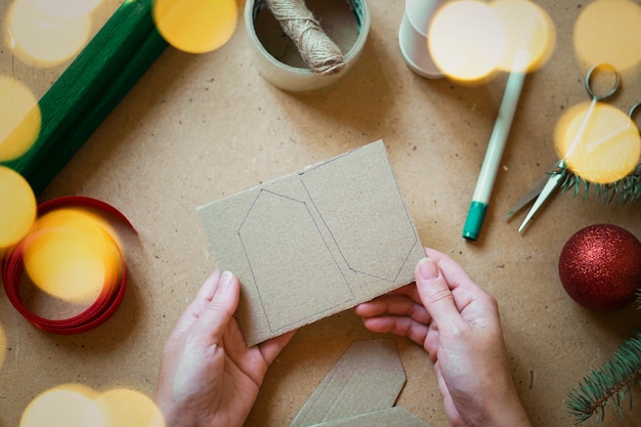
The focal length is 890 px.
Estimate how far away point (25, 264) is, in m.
0.693
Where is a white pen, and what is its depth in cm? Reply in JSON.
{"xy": [496, 147], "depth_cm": 71.8}
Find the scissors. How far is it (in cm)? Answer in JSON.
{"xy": [559, 166], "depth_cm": 69.7}
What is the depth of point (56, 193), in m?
0.709
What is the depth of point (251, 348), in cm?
68.9
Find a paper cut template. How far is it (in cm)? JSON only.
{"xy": [313, 242], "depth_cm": 67.0}
